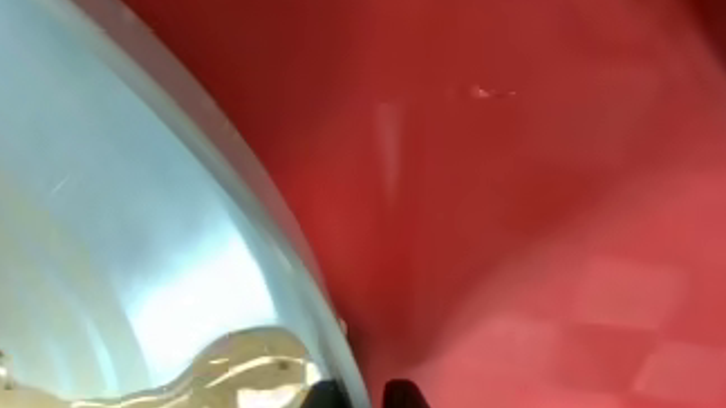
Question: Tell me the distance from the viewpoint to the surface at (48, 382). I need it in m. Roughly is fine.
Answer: 0.10 m

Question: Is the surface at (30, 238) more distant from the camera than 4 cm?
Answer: Yes

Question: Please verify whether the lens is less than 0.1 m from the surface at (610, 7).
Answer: Yes

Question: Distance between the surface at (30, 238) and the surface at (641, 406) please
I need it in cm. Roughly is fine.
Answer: 9 cm

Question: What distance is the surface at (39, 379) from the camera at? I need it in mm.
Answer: 104 mm

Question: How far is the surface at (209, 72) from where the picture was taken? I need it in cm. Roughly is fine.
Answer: 8 cm

